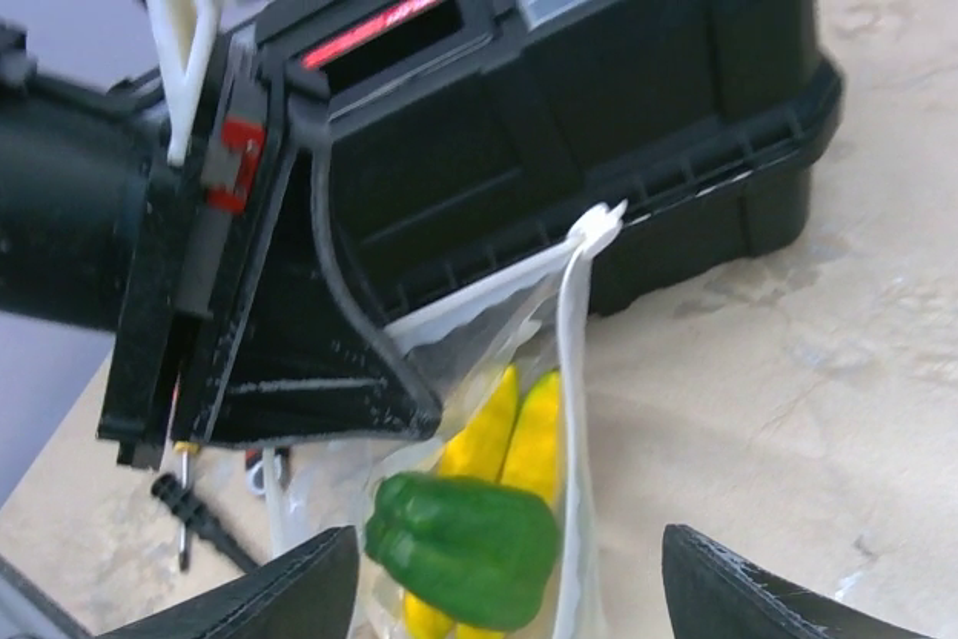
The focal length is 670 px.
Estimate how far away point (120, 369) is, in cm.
15.8
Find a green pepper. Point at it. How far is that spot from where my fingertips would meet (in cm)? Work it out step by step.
Where the fingertips would meet: at (504, 541), depth ~ 14.6 cm
Green pepper: at (461, 533), depth ~ 29.8 cm
Forward = object depth - fingertip depth = 29.8 - 14.6 = 15.2 cm
Right of the fingertips ~ -2.2 cm
Down from the fingertips ~ 3.4 cm
Straight-line distance = sqrt(forward**2 + right**2 + down**2) = sqrt(15.2**2 + (-2.2)**2 + 3.4**2) = 15.7 cm
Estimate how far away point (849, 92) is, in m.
0.470
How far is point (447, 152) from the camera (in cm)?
32.1
